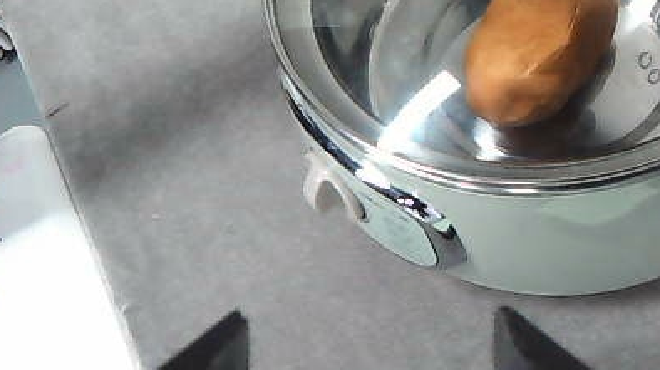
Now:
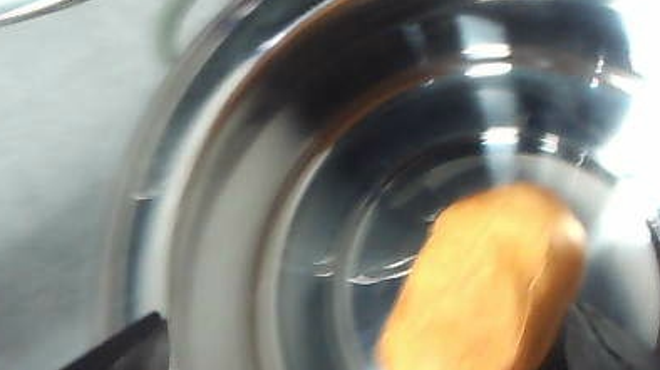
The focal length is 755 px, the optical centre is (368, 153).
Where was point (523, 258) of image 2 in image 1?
out of view
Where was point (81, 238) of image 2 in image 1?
[207, 63]
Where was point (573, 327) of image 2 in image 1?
on the gripper
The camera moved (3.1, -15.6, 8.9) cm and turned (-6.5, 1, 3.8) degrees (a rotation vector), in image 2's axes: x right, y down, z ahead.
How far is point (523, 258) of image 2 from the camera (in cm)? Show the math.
Match in image 1: out of view, so can't triangulate
Depth ≈ 24.5 cm
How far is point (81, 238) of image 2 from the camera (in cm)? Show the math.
Match in image 1: (207, 63)
Lens distortion: small
Corrected for the turn = (207, 63) rotated by (6.5, -1, -3.8) degrees = (181, -14)
Disparity in y = -14 − 238 = -252 px
Pixels from centre = -14 − 153 = -167 px
Depth = (focal length × move down − pixels from centre × move ahead) ÷ disparity = (755 × (-15.6) − (-167) × 8.9) ÷ (-252) = (-11778 − (-1486.3)) ÷ (-252) = -10291.7 ÷ (-252) = 40.8 cm
